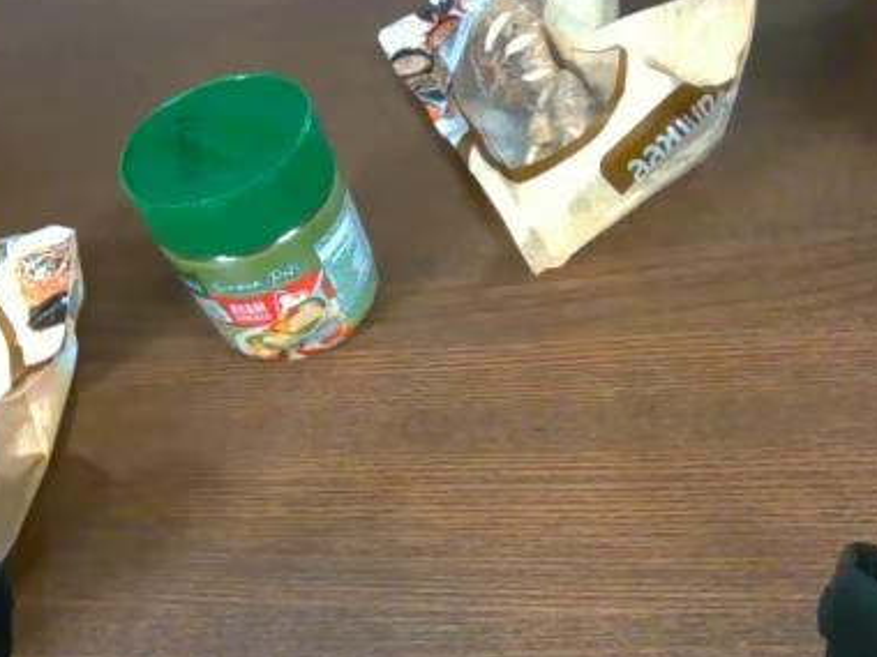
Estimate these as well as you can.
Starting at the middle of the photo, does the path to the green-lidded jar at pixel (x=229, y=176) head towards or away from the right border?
Away from
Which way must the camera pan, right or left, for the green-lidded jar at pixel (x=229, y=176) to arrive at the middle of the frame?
Left
